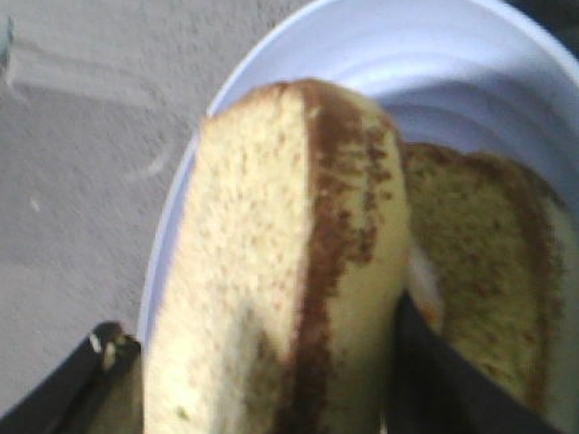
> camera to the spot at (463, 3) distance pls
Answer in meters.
Close to 0.158 m.
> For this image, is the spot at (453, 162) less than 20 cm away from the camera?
yep
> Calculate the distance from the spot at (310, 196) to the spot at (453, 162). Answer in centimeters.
Looks like 7.0 cm.
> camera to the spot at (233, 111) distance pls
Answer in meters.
About 0.145 m.
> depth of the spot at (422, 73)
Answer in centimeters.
19.7 cm.
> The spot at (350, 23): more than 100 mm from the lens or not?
yep
